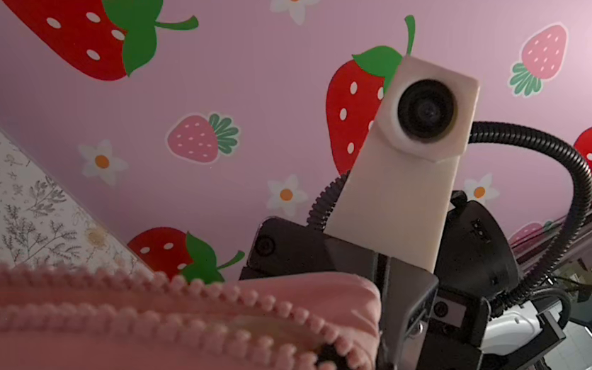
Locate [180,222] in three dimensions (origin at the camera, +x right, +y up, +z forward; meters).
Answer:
(-0.164, -0.056, 0.733)

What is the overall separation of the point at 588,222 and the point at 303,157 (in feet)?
1.531

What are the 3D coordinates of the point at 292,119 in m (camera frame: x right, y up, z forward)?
(-0.001, 0.081, 0.670)

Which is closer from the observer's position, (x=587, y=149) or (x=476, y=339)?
(x=476, y=339)

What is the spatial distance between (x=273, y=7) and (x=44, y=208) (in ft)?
1.147

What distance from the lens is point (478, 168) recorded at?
0.695 meters

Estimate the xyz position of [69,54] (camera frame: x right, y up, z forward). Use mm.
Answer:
(-271, 147, 646)

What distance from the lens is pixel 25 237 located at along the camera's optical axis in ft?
1.796

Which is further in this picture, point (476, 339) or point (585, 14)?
point (585, 14)

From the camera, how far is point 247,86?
65.5 centimetres

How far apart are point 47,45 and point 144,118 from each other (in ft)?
0.430

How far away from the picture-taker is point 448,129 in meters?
0.176

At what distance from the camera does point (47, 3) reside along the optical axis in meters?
0.626

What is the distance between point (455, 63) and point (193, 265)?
1.574ft

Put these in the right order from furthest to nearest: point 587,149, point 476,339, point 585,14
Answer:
point 587,149 → point 585,14 → point 476,339

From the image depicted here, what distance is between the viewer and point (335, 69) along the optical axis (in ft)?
2.106

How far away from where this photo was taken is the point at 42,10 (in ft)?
2.062

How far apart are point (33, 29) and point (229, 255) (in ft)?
1.204

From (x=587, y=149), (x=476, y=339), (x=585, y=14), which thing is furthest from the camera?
(x=587, y=149)

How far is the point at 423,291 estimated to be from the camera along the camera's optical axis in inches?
6.11

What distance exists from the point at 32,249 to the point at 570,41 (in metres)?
0.700

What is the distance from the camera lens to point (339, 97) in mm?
656
